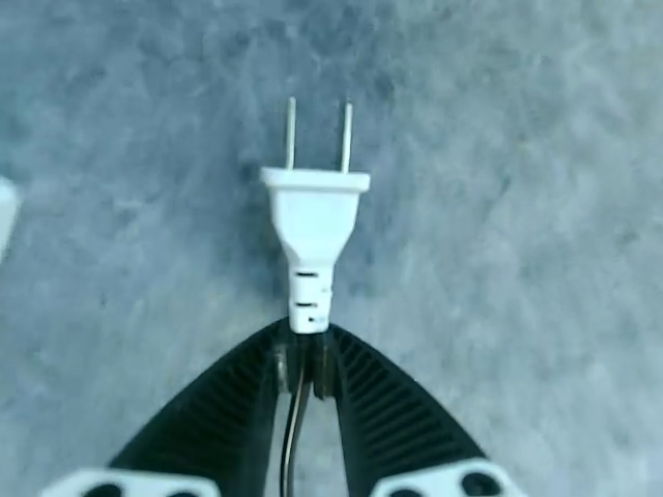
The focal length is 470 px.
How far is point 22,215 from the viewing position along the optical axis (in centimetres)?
12.2

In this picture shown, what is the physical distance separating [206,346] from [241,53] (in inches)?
3.09

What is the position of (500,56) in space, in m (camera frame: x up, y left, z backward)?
(0.047, -0.038, -0.114)

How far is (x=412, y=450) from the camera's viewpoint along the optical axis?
85 millimetres

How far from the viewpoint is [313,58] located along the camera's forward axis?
11.3 cm

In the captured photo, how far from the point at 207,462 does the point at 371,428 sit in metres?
0.030

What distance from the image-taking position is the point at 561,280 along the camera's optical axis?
5.11 inches

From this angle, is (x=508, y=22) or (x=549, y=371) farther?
(x=549, y=371)

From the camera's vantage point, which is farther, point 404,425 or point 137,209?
point 137,209

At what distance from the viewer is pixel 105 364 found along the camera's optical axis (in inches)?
5.22

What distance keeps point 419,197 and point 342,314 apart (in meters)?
0.039

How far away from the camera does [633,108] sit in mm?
119

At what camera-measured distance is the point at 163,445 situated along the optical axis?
8.2 centimetres

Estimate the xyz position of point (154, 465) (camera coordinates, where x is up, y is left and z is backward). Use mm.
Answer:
(-36, 31, -78)

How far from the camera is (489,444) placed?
5.62 inches

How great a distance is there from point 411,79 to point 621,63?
0.052 m

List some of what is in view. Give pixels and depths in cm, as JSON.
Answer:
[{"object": "white two-prong plug", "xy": [314, 223], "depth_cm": 10.8}]

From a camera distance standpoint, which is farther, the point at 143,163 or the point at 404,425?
the point at 143,163
